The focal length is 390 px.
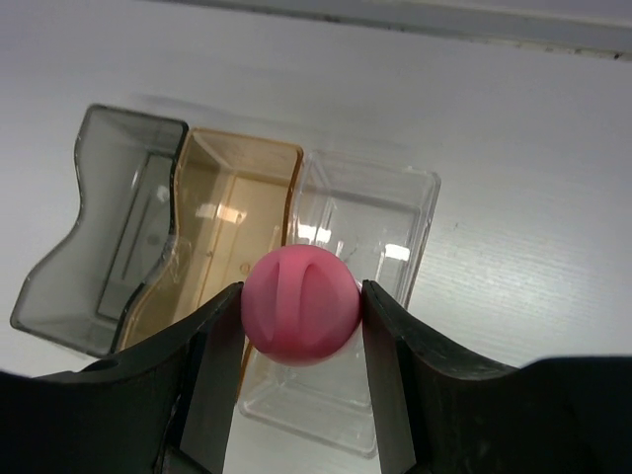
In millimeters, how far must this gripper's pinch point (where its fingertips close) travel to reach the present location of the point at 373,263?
144

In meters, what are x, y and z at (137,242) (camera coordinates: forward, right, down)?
(0.320, -0.149, 0.002)

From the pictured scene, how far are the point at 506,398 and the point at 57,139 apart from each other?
1.368ft

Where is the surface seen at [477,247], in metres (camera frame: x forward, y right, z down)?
(0.276, 0.113, 0.005)

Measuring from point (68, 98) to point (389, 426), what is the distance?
1.324 feet

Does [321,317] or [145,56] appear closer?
[321,317]

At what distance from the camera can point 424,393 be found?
0.06 meters

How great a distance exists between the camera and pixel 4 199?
349mm

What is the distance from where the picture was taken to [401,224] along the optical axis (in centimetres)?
28.7

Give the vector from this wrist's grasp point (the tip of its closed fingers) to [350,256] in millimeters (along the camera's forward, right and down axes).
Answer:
(140, 29, -7)

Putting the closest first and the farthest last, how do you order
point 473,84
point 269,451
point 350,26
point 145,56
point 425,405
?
point 425,405
point 269,451
point 473,84
point 350,26
point 145,56

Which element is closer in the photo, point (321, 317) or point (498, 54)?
point (321, 317)

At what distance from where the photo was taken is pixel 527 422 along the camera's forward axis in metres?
0.04

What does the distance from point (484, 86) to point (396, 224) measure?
0.418 ft

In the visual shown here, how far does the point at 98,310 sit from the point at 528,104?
373 mm

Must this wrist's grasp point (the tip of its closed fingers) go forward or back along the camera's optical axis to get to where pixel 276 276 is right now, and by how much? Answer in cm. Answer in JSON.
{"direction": "back", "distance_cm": 2.1}

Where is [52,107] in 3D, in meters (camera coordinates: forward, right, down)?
(0.359, -0.246, -0.123)

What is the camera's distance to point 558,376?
3.3 cm

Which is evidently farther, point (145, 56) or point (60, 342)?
point (145, 56)

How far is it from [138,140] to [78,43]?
0.14 meters

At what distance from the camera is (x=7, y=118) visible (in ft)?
1.20

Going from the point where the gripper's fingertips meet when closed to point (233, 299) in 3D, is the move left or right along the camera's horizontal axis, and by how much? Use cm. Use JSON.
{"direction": "left", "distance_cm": 2.2}

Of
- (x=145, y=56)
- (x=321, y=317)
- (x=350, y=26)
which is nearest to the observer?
(x=321, y=317)

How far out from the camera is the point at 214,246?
30.9 centimetres

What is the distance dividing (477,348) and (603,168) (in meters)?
0.15

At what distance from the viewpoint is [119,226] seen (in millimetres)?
325

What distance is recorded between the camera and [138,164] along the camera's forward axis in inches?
12.93
